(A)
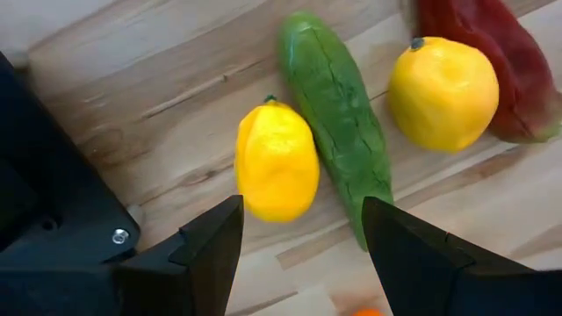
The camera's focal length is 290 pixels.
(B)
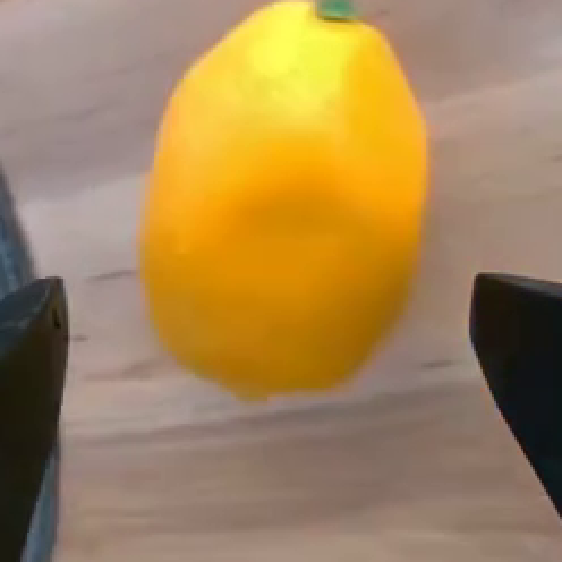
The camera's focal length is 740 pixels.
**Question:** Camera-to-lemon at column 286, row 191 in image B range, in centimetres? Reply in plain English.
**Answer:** 10.6 centimeters.

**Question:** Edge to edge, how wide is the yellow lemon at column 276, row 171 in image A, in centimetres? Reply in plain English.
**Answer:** Roughly 4.5 centimeters.

